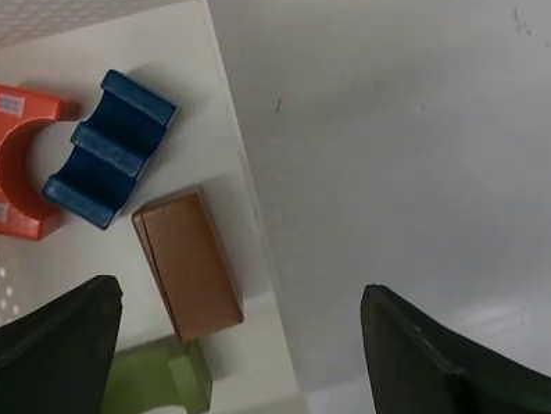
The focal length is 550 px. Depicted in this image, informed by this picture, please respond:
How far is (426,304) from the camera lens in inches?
10.74

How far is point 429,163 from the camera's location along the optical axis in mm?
262

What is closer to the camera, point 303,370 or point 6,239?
point 6,239

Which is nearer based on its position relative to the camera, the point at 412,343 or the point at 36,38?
the point at 412,343

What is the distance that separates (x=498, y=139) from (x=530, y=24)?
54mm

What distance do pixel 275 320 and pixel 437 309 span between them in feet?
0.268

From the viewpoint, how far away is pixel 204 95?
0.250 m

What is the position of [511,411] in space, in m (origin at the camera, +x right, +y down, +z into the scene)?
(0.026, 0.023, 0.060)

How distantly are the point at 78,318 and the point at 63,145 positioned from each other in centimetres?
15.3

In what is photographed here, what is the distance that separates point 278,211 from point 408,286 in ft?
0.247

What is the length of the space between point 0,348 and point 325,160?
18.7 cm

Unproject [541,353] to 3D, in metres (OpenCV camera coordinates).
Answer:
(0.138, 0.076, 0.282)

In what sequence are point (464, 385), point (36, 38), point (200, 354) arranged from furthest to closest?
point (200, 354) > point (36, 38) > point (464, 385)

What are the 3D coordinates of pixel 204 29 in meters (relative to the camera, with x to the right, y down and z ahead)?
(-0.032, -0.079, 0.245)

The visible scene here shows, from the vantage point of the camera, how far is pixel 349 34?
251 millimetres

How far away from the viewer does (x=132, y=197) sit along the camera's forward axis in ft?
0.822

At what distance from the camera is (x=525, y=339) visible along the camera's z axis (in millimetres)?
280

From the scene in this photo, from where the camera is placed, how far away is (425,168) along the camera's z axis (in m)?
0.262

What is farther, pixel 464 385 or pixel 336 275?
pixel 336 275

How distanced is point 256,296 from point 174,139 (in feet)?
0.278

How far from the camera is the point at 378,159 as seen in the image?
0.260 metres

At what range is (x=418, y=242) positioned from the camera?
0.268 meters

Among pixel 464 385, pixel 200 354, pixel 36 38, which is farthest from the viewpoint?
pixel 200 354
